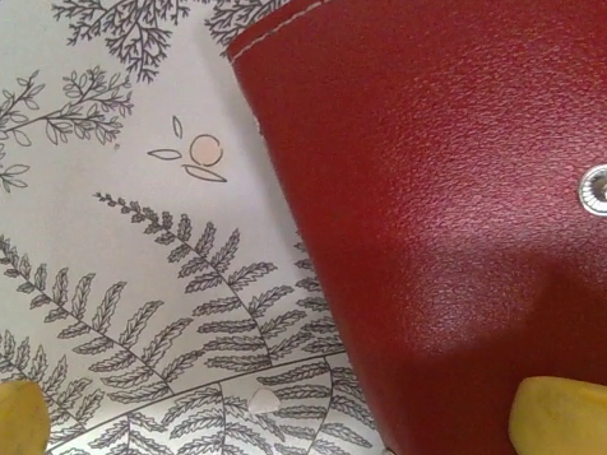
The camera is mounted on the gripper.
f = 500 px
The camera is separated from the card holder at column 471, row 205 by 89 mm.
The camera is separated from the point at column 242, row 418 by 113 mm.
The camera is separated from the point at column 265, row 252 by 110 mm.
